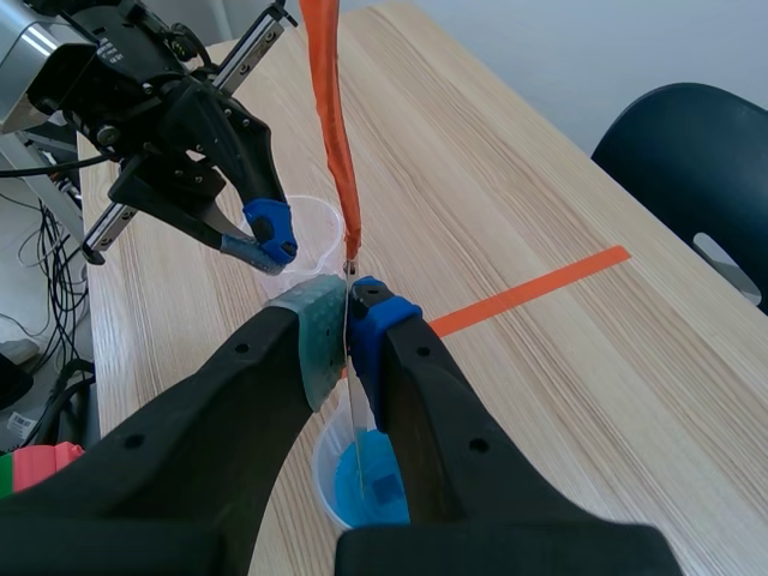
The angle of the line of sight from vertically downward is 36°.
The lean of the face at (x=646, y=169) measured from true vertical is 25°.
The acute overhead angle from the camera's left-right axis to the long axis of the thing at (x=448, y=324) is 23°.
